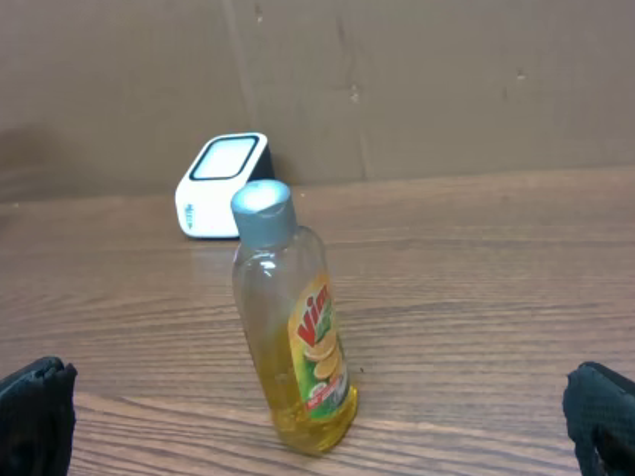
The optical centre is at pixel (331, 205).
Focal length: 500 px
What are the coordinates, in centimeters, of the bottle in a camera-centered frame with axes x right, y up, z backward?
(-2.5, -4.7, -25.5)
